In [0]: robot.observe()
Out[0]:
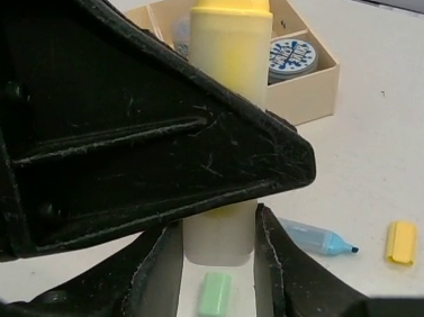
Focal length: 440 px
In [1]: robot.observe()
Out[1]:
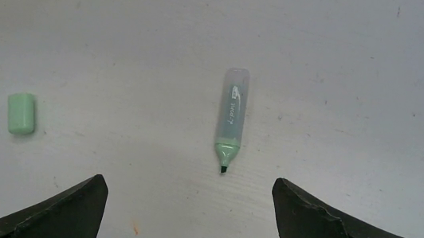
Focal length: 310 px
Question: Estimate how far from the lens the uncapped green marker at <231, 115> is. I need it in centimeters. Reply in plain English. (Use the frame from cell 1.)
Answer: I'd estimate 29.1 centimeters.

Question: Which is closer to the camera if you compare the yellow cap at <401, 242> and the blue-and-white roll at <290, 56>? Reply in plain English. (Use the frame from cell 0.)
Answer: The yellow cap.

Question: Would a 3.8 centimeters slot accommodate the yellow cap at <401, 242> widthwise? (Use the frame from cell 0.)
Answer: Yes.

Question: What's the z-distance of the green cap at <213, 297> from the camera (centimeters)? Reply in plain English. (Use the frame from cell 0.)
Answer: The depth is 37.2 centimeters.

